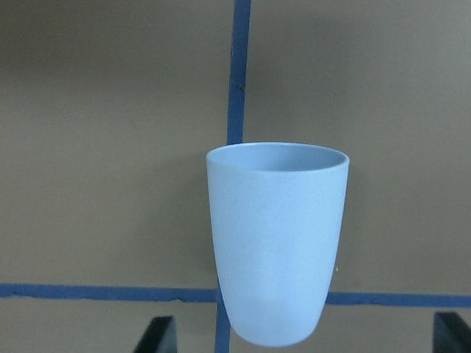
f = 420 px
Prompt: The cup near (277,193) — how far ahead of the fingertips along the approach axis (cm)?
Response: 5.1

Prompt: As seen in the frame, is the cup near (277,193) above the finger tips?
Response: yes

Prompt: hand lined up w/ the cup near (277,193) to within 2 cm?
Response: no

